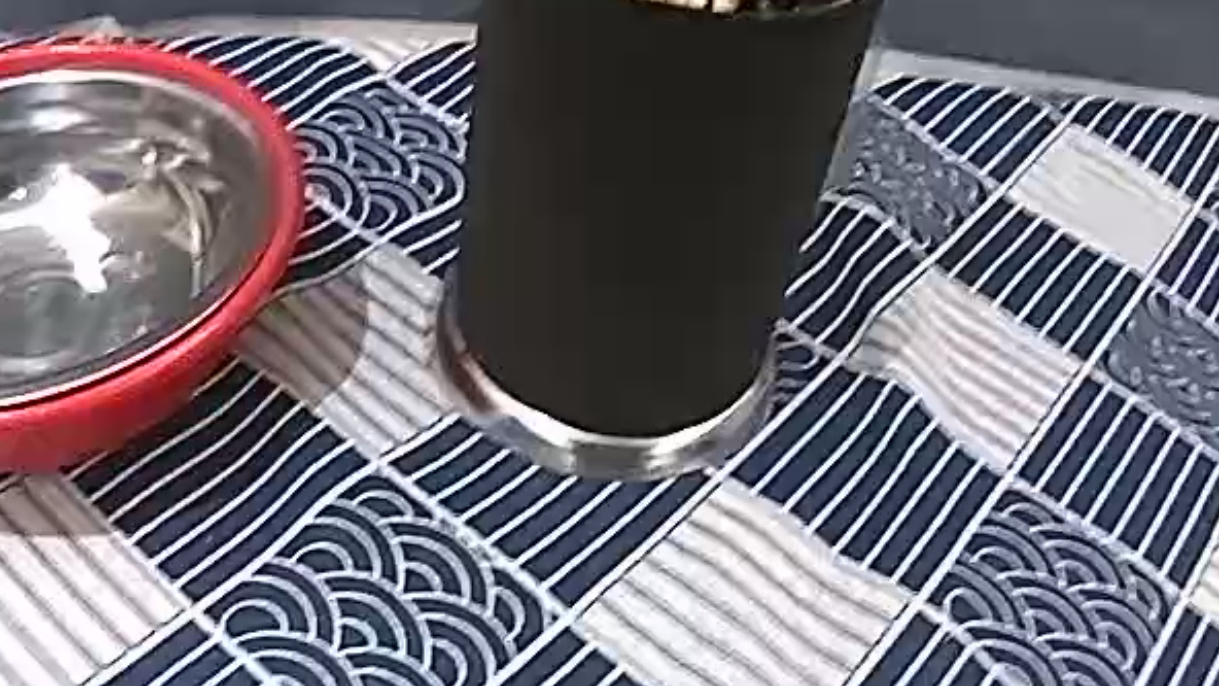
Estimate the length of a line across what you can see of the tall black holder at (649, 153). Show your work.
Real size ≈ 9.8 cm
Edge pixels: (467, 144), (821, 185)
Apparent size = √((821 - 467)² + (185 - 144)²) = 356 px
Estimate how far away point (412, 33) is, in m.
0.537
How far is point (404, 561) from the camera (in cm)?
36.7
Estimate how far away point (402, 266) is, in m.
0.449
